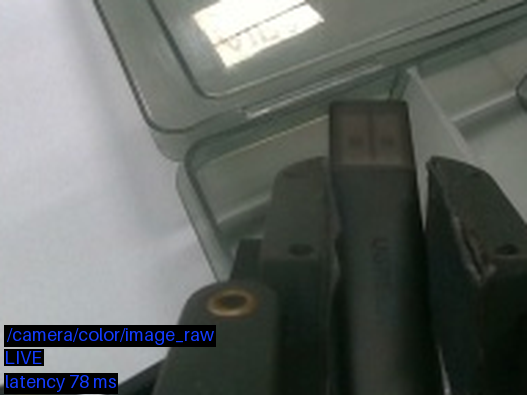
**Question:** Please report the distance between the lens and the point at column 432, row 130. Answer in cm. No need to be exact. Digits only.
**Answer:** 10

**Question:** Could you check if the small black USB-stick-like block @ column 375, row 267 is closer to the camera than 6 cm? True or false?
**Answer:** False.

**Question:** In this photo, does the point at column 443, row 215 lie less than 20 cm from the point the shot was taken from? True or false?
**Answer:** True.

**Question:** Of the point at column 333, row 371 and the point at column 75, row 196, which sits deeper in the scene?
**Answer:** point at column 75, row 196

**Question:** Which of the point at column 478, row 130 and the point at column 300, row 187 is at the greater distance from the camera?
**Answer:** point at column 478, row 130

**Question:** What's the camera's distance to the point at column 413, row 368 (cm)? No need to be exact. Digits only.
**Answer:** 8

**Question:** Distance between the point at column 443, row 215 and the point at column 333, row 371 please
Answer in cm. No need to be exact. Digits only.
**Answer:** 3

